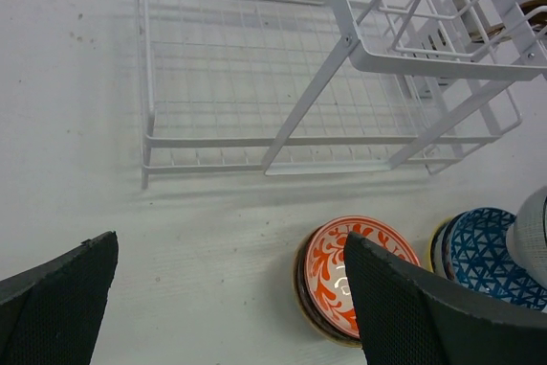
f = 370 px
Exercise: find the lateral displacement from the fingertips to the blue mosaic bowl near <484, 267>.
=> right by 28.3 centimeters
How far ahead, along the approach direction, is the blue mosaic bowl near <484, 267> from the gripper fingers?
=> roughly 14.2 centimeters
